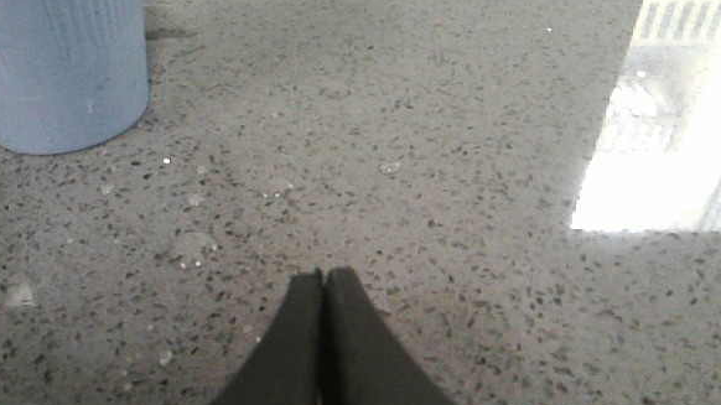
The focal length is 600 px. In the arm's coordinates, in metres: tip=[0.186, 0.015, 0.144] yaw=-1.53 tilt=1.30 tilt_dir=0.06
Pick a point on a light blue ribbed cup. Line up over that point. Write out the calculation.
Light blue ribbed cup: pixel (34, 5)
Where the gripper would land: (341, 401)
Gap right in the image: about -0.078 m
Gap up in the image: about 0.084 m
Image right, in the arm's axes = (cos(yaw), sin(yaw)) = (cos(-1.53), sin(-1.53)) = (0.041, -0.999)
Image up, in the arm's axes = (-sin(yaw), cos(yaw)) = (0.999, 0.041)
Move = gap right * image right + gap up * image up = -0.078 * (0.041, -0.999) + 0.084 * (0.999, 0.041) = (0.081, 0.081) m
New position = tip + move = (0.186, 0.015) + (0.081, 0.081) = (0.267, 0.096) m
Length of the move = sqrt(0.081^2 + 0.081^2) = 0.115 m
Lined up to begin with (within 0.02 m)? 0.115 >= 0.02, so no
